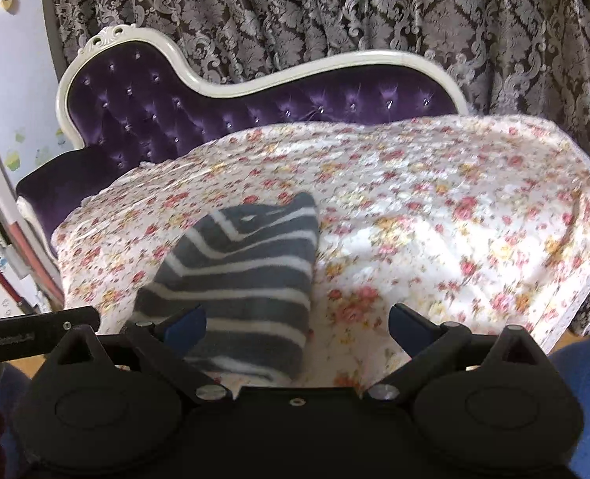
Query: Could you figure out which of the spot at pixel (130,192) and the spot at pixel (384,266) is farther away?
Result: the spot at pixel (130,192)
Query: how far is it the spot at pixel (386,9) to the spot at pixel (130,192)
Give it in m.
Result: about 0.797 m
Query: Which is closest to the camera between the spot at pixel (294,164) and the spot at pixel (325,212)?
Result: the spot at pixel (325,212)
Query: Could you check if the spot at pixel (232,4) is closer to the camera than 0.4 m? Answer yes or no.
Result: no
